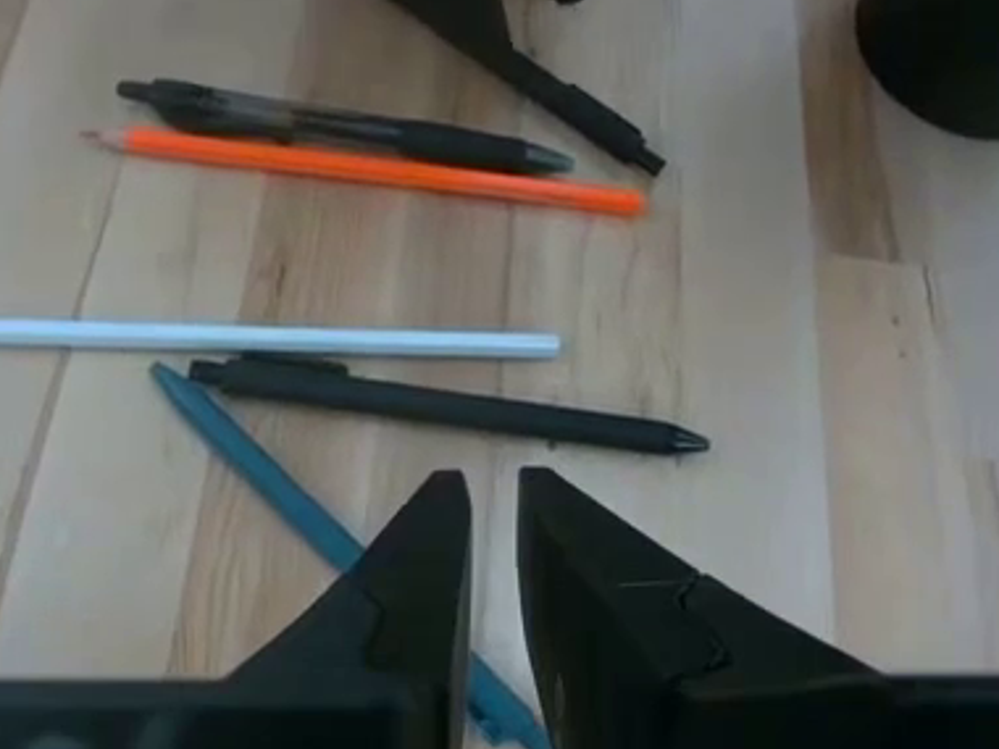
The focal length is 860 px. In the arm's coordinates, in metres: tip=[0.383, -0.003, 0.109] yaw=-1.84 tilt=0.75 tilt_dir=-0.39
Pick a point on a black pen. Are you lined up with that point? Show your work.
Black pen: pixel (298, 382)
Where the gripper would land, going straight down: (394, 596)
Error right in the image ≈ -0.029 m
Error up in the image ≈ 0.055 m
Image right, in the arm's axes = (cos(yaw), sin(yaw)) = (cos(-1.84), sin(-1.84)) = (-0.266, -0.964)
Image up, in the arm's axes = (-sin(yaw), cos(yaw)) = (0.964, -0.266)
Move = error right × image right + error up × image up = -0.029 × (-0.266, -0.964) + 0.055 × (0.964, -0.266) = (0.061, 0.013) m
Target = tip + move = (0.383, -0.003) + (0.061, 0.013) = (0.444, 0.010) m
Distance to move = √(0.061² + 0.013²) = 0.062 m
Lined up (within 0.02 m)? 0.062 ≥ 0.02, so no
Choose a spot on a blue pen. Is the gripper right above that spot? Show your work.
Blue pen: pixel (498, 710)
Where the gripper would land, going straight down: (394, 596)
Error right in the image ≈ 0.025 m
Error up in the image ≈ -0.028 m
Image right, in the arm's axes = (cos(yaw), sin(yaw)) = (cos(-1.84), sin(-1.84)) = (-0.266, -0.964)
Image up, in the arm's axes = (-sin(yaw), cos(yaw)) = (0.964, -0.266)
Move = error right × image right + error up × image up = 0.025 × (-0.266, -0.964) + (-0.028) × (0.964, -0.266) = (-0.034, -0.017) m
Target = tip + move = (0.383, -0.003) + (-0.034, -0.017) = (0.349, -0.020) m
Distance to move = √((-0.034)² + (-0.017)²) = 0.038 m
Lined up (within 0.02 m)? 0.038 ≥ 0.02, so no
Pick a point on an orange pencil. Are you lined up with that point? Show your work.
Orange pencil: pixel (148, 140)
Where the gripper would land, going straight down: (394, 596)
Error right in the image ≈ -0.078 m
Error up in the image ≈ 0.133 m
Image right, in the arm's axes = (cos(yaw), sin(yaw)) = (cos(-1.84), sin(-1.84)) = (-0.266, -0.964)
Image up, in the arm's axes = (-sin(yaw), cos(yaw)) = (0.964, -0.266)
Move = error right × image right + error up × image up = -0.078 × (-0.266, -0.964) + 0.133 × (0.964, -0.266) = (0.149, 0.040) m
Target = tip + move = (0.383, -0.003) + (0.149, 0.040) = (0.532, 0.037) m
Distance to move = √(0.149² + 0.040²) = 0.154 m
Lined up (within 0.02 m)? 0.154 ≥ 0.02, so no
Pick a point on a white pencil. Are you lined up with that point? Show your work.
White pencil: pixel (1, 332)
Where the gripper would land, going straight down: (394, 596)
Error right in the image ≈ -0.110 m
Error up in the image ≈ 0.067 m
Image right, in the arm's axes = (cos(yaw), sin(yaw)) = (cos(-1.84), sin(-1.84)) = (-0.266, -0.964)
Image up, in the arm's axes = (-sin(yaw), cos(yaw)) = (0.964, -0.266)
Move = error right × image right + error up × image up = -0.110 × (-0.266, -0.964) + 0.067 × (0.964, -0.266) = (0.094, 0.088) m
Target = tip + move = (0.383, -0.003) + (0.094, 0.088) = (0.477, 0.085) m
Distance to move = √(0.094² + 0.088²) = 0.129 m
Lined up (within 0.02 m)? 0.129 ≥ 0.02, so no
